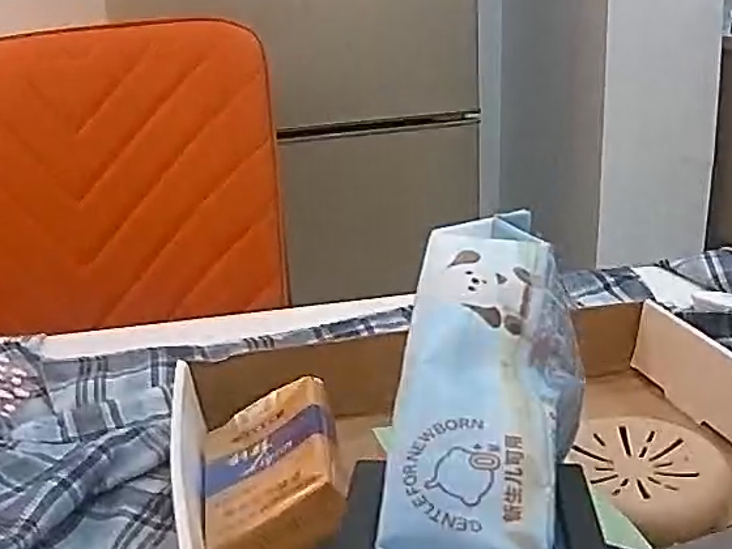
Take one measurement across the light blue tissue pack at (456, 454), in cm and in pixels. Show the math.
Actual span ≈ 2.2 cm
Edges: (392, 443), (554, 472)
Span in pixels = √((554 - 392)² + (472 - 443)²) = 165 px
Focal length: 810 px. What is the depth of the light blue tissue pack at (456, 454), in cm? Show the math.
Depth = focal length · actual span / span in pixels = 810 · 2.2 / 165 = 10.8 cm
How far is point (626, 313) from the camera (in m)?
0.419
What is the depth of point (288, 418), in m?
0.308
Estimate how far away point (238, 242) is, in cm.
62.8
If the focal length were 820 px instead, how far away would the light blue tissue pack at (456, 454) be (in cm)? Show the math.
Depth = focal length · actual span / span in pixels = 820 · 2.2 / 165 = 10.9 cm
